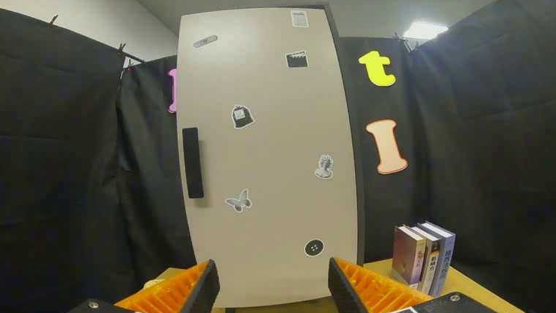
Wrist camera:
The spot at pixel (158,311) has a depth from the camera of 7.7 centimetres.
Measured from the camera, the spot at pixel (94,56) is 97.9 centimetres away.
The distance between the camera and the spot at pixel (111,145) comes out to 109.0 centimetres.
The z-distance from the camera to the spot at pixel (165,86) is 118.3 centimetres.
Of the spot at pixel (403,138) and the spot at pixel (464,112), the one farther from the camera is the spot at pixel (403,138).
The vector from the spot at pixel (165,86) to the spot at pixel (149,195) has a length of 68.5 centimetres.
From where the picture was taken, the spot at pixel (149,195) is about 109.3 centimetres away.
